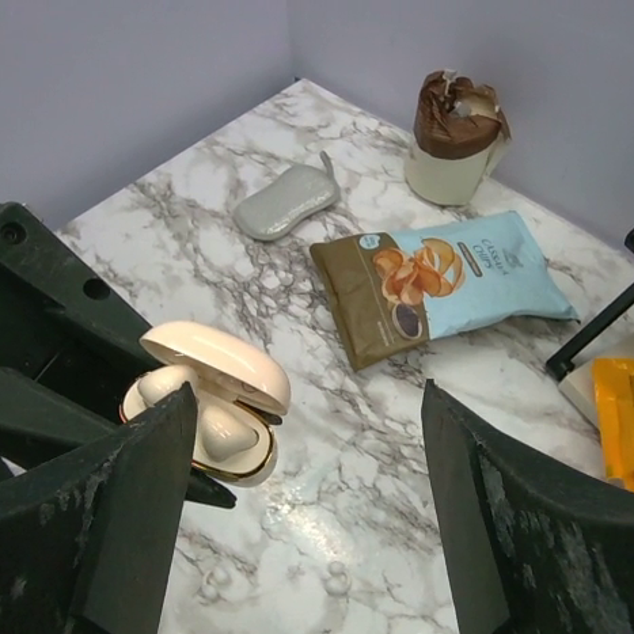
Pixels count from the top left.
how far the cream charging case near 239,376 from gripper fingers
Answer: 2.5 centimeters
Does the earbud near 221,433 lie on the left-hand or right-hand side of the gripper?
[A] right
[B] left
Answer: B
